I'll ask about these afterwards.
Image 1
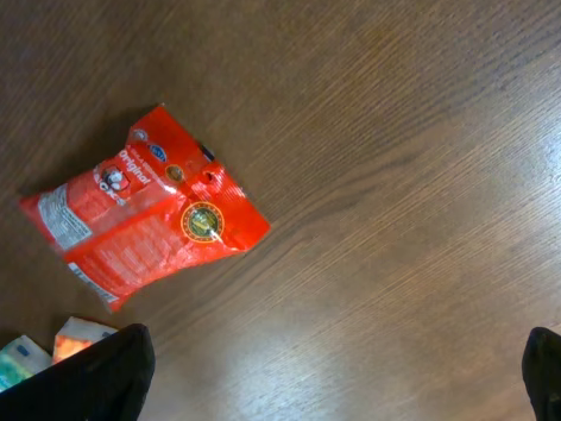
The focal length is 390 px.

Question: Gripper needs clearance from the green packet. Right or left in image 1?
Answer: right

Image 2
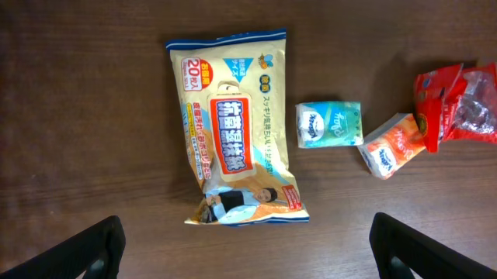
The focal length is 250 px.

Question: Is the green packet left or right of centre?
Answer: right

